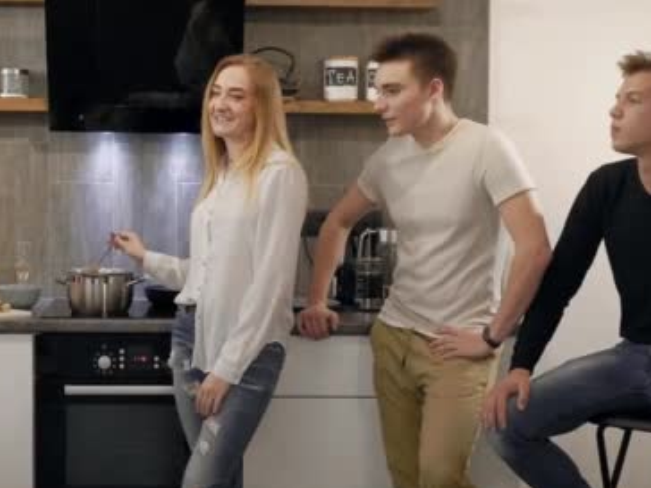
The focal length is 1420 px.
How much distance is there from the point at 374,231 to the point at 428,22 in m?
0.73

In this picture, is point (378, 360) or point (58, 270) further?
point (58, 270)

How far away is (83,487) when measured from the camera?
4.08m

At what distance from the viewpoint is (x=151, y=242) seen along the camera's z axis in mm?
4626

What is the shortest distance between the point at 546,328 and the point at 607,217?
0.32 meters

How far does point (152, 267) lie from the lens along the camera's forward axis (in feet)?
13.1

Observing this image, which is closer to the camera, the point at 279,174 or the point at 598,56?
the point at 279,174

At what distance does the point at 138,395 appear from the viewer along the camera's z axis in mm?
4037

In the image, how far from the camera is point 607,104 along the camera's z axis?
4.41m

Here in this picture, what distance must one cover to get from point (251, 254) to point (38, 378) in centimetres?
91

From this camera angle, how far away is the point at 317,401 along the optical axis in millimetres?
4072

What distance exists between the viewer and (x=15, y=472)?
4.01m

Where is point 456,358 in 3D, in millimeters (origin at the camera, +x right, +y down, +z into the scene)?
(336, 293, 3644)

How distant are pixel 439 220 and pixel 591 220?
0.39 metres

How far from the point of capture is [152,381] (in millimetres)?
4050

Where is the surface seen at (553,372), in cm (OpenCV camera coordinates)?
(59, 33, 368)

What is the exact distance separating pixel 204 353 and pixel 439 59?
0.97 m

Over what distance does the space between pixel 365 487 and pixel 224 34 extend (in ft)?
4.63

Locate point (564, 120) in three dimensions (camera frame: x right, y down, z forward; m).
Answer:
(0.74, -0.38, 4.42)

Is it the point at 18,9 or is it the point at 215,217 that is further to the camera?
the point at 18,9

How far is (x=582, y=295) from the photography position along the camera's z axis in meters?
4.47
